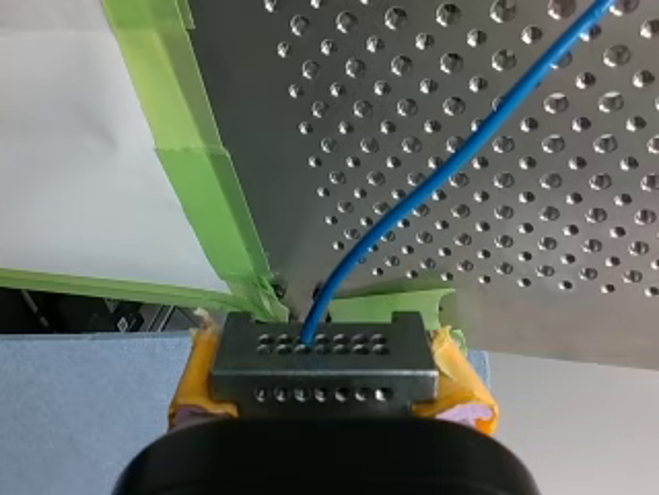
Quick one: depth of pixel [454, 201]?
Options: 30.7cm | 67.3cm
30.7cm
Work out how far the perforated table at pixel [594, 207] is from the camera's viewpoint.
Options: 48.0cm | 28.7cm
28.7cm
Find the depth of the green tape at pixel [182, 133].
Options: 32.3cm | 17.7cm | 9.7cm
32.3cm
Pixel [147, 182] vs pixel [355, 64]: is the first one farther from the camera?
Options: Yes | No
Yes
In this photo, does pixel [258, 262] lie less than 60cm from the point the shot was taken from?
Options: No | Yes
Yes
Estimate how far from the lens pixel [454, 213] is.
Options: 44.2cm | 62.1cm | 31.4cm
31.4cm
